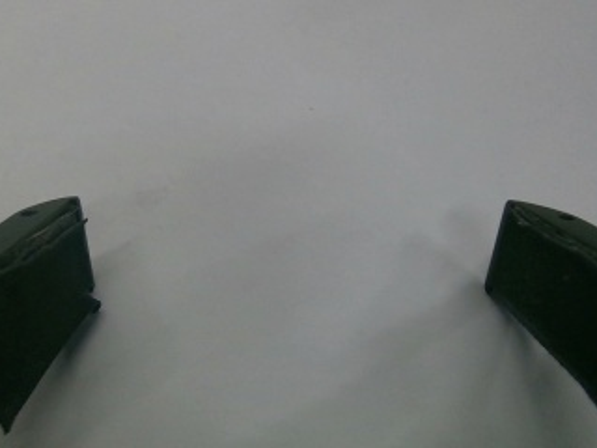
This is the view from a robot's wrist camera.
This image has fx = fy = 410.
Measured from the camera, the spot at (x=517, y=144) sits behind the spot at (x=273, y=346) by 3.9 centimetres.
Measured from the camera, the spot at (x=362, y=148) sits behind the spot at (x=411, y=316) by 2.5 centimetres.
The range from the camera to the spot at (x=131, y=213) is 13.0 centimetres.
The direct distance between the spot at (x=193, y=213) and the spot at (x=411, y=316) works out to 7.5 centimetres.
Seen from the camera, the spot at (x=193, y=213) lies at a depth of 13.2 centimetres.
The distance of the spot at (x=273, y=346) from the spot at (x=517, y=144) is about 11.6 centimetres.
